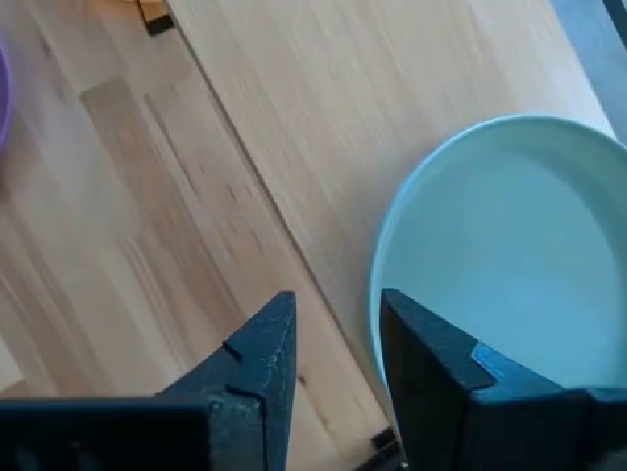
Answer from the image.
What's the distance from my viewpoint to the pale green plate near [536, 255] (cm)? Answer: 23.5 cm
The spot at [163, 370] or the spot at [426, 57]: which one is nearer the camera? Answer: The spot at [426, 57]
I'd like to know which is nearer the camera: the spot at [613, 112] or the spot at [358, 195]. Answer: The spot at [358, 195]
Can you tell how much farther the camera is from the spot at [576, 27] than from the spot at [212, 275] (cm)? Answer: 111.8 cm
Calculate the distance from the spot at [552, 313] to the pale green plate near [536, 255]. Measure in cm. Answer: 3.3 cm
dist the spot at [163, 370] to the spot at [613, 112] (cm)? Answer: 169.8 cm
